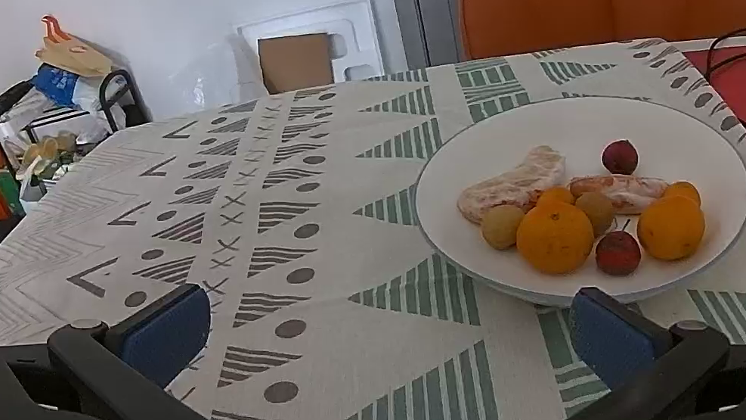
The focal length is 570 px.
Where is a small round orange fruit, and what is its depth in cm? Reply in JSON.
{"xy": [557, 237], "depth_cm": 28.6}
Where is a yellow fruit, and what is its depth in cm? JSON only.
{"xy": [670, 227], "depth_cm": 27.2}
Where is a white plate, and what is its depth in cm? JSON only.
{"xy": [679, 148], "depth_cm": 33.9}
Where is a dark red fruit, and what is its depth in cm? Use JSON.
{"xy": [620, 254], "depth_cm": 28.0}
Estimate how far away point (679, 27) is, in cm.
75.1
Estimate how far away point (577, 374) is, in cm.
24.6
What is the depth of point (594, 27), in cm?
78.4
